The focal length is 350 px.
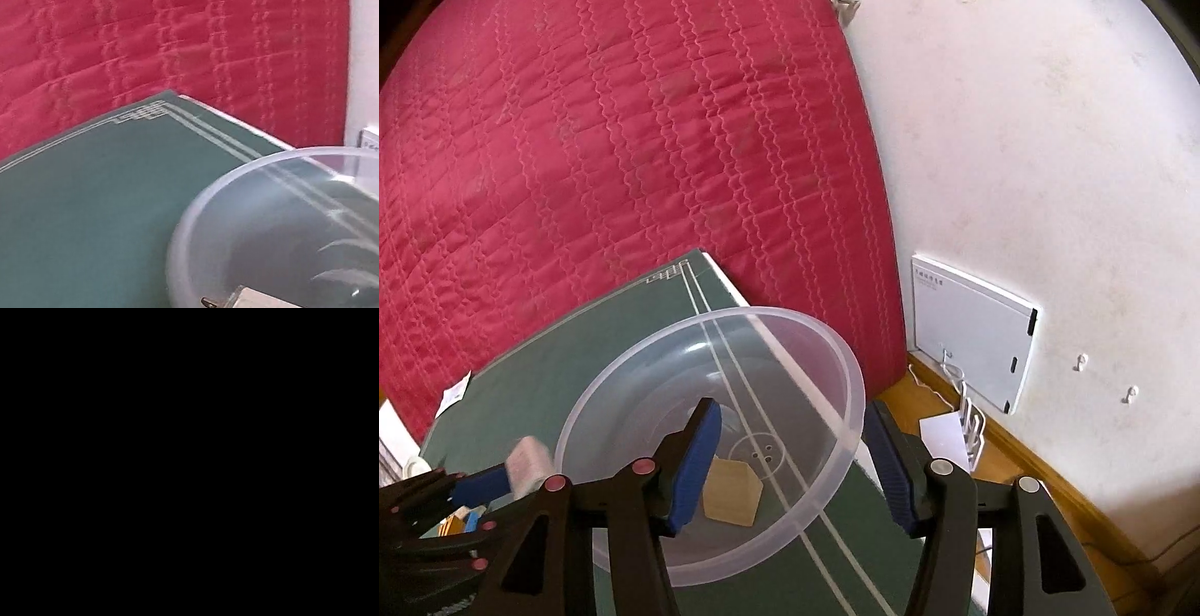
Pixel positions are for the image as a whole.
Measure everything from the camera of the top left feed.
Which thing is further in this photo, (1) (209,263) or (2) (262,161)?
(2) (262,161)

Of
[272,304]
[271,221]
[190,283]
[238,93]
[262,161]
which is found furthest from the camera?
[238,93]

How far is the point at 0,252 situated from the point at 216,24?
0.528 meters

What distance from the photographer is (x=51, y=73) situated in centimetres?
54.0

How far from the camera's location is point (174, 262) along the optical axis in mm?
189

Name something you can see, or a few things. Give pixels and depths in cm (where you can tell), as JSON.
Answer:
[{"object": "red quilted bed", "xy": [82, 4], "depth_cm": 52.4}, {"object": "clear plastic bowl", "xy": [190, 230]}, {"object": "green table", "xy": [26, 258], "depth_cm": 27.8}]

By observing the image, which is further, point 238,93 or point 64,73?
point 238,93

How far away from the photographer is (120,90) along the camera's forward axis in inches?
23.79

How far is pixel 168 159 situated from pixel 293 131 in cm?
51.4

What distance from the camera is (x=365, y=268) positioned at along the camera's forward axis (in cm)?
19.5

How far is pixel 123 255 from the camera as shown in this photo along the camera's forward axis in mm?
254

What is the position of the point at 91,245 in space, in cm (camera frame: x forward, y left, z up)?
(27.3, 8.2, -6.9)

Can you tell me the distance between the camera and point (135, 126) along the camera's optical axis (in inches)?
19.13

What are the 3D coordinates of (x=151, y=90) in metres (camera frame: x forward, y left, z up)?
(0.629, 0.072, 0.117)

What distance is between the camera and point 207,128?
0.434 m

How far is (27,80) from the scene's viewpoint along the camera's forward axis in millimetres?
523

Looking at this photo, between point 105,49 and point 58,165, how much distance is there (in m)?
0.234

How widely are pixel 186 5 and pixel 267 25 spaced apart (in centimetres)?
18.2
